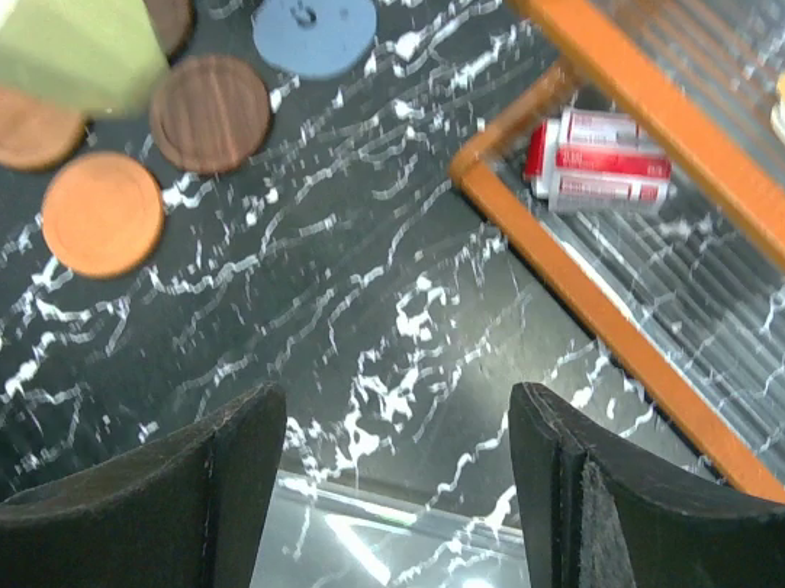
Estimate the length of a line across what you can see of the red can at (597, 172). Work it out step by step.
Real size ≈ 6.2 cm
Opposite edges: (597, 111), (597, 209)
Size in pixels = 209 - 111 = 98 px
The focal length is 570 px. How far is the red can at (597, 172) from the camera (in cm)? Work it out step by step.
Distance = focal length × real size / size in pixels = 570 × 6.2 / 98 = 36.1 cm
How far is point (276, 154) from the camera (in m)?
0.404
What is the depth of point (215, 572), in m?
0.096
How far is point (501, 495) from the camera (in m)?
0.366
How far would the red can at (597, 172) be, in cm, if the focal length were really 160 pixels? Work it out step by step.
Distance = focal length × real size / size in pixels = 160 × 6.2 / 98 = 10.1 cm
